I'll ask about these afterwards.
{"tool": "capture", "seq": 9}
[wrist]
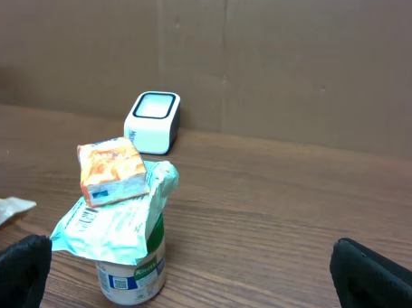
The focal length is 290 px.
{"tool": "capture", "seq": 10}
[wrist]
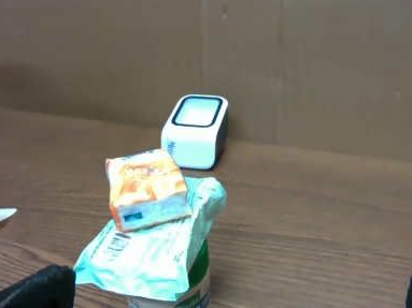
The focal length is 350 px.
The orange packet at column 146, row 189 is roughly 0.052 m across.
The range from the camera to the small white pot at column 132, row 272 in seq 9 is 0.251 m.
